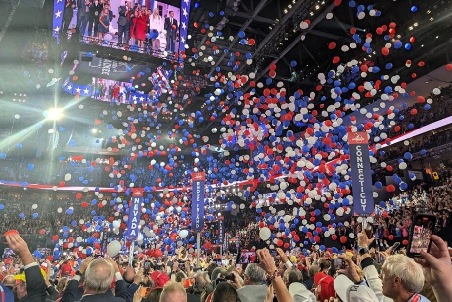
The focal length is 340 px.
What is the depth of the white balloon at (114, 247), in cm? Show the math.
Edge pixels: (113, 240), (113, 256)
Real size ≈ 19.0 cm
Size in pixels = 256 - 240 = 16 px
Depth = focal length × real size / size in pixels = 340 × 19.0 / 16 = 403.8 cm
